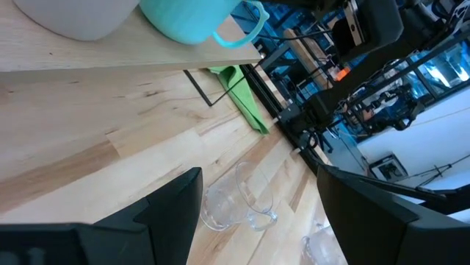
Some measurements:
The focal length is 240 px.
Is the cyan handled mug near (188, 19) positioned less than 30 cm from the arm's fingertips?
yes
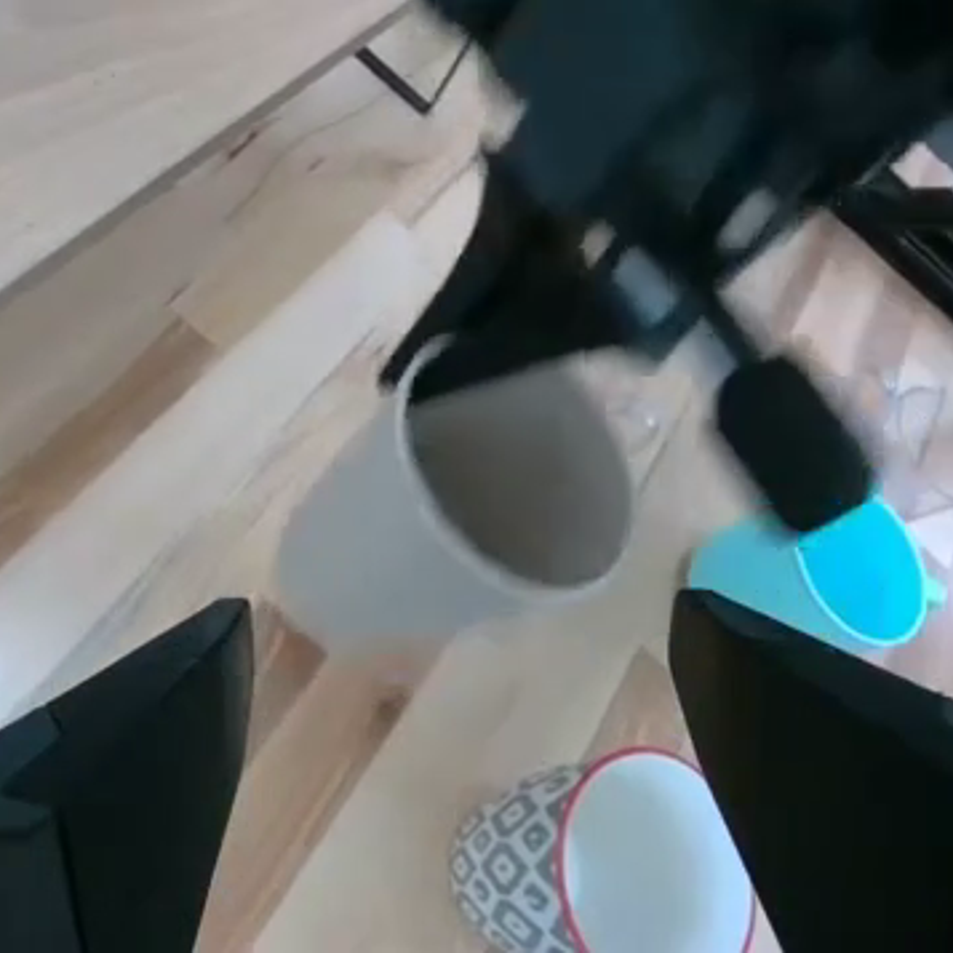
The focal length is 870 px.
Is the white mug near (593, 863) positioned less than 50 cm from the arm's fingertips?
yes
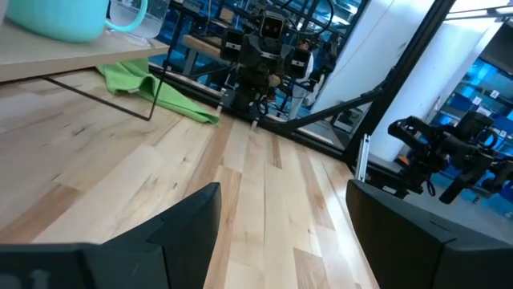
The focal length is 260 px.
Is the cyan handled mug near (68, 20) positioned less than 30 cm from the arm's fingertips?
yes
